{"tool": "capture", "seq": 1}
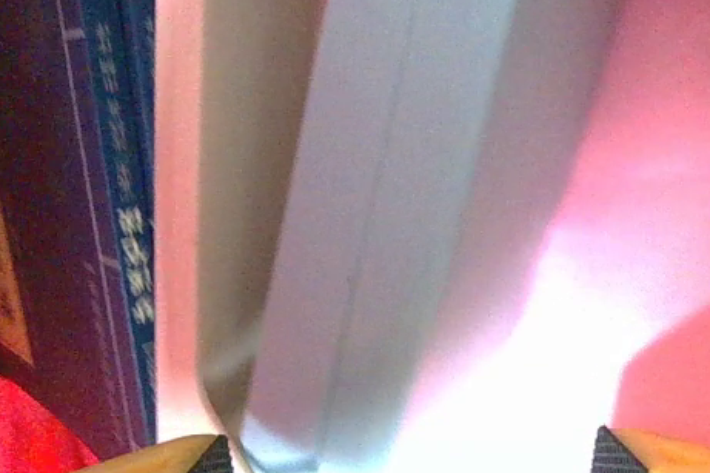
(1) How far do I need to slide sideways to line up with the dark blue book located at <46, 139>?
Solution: 88 mm left, more or less.
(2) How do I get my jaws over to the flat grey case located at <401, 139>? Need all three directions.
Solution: 2 mm left, 50 mm up and 3 mm forward in the hand's frame.
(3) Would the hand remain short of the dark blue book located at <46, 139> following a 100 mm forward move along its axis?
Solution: no
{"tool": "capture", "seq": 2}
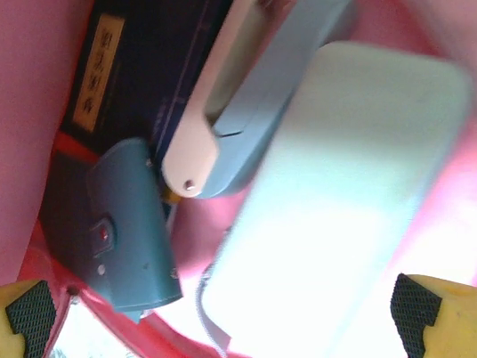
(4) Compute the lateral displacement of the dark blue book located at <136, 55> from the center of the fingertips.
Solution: Estimate: 60 mm left.
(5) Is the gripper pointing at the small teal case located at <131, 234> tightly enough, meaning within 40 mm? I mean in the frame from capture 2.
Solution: no
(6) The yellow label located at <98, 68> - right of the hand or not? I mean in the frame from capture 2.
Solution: no
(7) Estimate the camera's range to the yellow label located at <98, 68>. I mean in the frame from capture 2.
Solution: Maybe 279 mm.
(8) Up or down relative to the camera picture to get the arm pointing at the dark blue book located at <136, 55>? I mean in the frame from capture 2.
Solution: The gripper should go up.
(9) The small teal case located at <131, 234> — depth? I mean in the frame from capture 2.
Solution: Looks like 224 mm.
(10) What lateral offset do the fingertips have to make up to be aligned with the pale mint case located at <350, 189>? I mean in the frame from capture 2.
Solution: Roughly 59 mm right.
